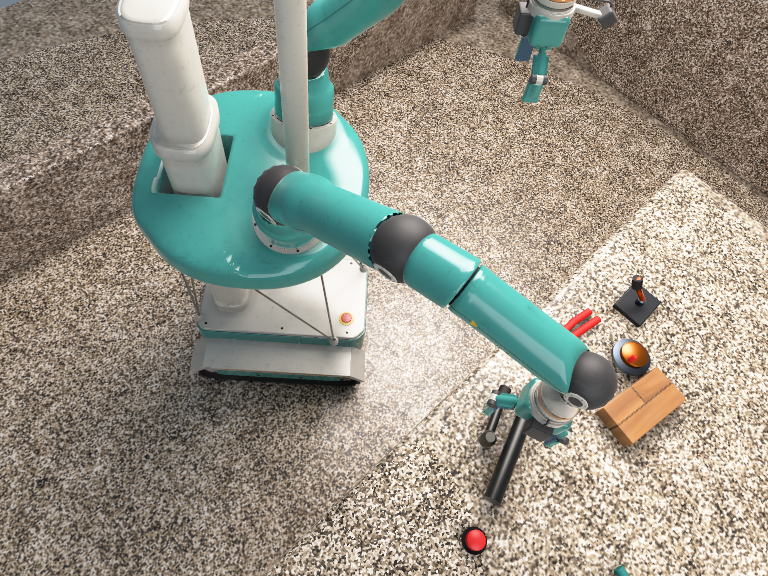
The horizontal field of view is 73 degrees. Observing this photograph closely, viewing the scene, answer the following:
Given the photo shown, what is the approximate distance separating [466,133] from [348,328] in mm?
1252

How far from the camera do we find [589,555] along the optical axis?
90.3 cm

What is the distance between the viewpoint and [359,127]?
2.380 m

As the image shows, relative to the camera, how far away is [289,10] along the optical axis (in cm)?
81.7

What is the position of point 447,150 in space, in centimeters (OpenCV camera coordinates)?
(28.8, -62.5, 237.4)

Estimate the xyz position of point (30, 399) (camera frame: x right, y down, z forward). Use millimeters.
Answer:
(-1125, 355, 1663)

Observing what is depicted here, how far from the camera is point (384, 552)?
34.22 inches

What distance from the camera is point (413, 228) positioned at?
2.206ft

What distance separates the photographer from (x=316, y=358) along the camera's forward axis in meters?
1.673

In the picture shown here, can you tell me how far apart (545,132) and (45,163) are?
2.062m

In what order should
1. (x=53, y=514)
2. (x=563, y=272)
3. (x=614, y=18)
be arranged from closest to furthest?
1. (x=614, y=18)
2. (x=53, y=514)
3. (x=563, y=272)

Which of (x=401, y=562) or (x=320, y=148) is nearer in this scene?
(x=401, y=562)

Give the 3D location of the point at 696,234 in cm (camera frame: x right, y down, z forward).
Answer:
(76.3, -13.1, 127.5)

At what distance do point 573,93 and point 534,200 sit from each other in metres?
0.770

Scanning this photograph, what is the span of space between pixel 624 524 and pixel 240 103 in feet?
3.984

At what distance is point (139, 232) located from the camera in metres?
1.994

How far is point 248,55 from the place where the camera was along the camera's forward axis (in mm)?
2017

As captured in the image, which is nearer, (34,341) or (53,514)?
(53,514)

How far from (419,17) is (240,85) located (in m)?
1.027

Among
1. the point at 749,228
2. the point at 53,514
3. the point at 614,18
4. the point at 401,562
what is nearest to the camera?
the point at 614,18

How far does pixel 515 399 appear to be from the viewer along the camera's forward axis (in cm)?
79.3

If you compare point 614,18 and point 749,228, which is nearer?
point 614,18

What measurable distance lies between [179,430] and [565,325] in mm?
1240
